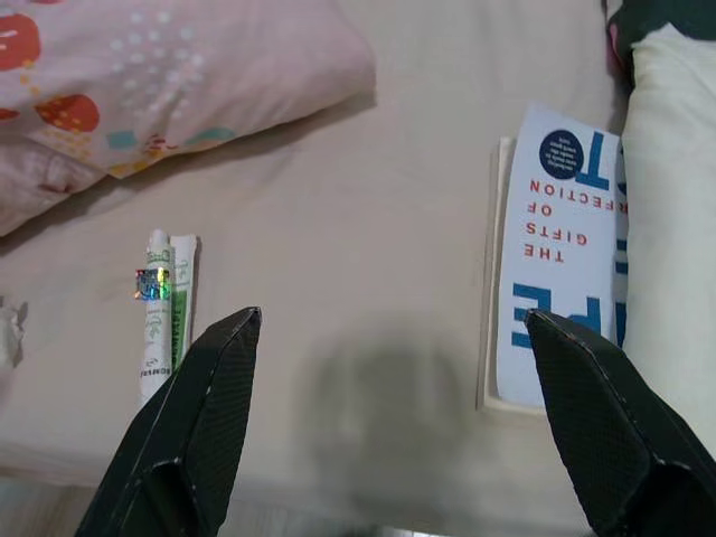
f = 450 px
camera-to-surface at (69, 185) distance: 339 mm
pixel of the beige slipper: no beige slipper visible
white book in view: YES
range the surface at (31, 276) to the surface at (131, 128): 150 mm
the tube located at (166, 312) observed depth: 317 mm
